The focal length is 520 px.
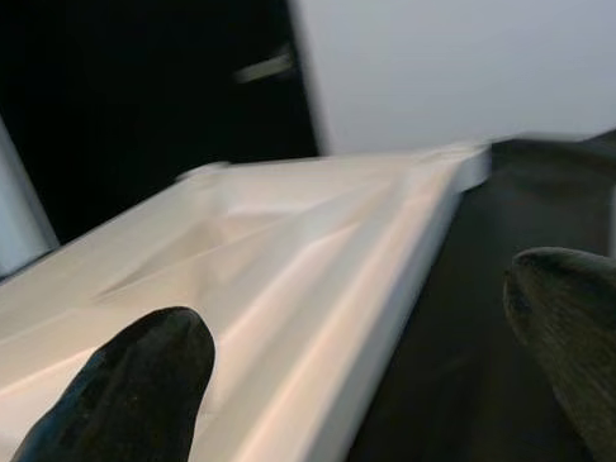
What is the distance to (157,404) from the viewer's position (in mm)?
77

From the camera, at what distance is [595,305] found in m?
0.07

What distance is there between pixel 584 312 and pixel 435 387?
0.678 ft

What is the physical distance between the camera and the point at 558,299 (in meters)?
0.08

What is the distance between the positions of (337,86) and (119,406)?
745mm

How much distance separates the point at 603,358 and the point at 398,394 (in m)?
0.21

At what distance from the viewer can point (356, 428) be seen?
0.25 metres

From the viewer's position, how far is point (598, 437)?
7.4 centimetres

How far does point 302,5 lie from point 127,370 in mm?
763

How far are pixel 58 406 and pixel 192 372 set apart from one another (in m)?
0.03

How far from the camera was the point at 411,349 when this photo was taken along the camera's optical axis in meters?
0.30

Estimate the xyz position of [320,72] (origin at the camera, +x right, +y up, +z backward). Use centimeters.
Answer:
(1.8, 23.9, -77.4)

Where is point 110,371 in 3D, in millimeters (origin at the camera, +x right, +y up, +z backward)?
(-28, -20, -72)

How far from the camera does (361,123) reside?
0.77 metres

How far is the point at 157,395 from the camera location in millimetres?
77

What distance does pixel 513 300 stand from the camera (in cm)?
9.8

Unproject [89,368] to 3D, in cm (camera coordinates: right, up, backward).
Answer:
(-3.1, -2.0, -7.3)
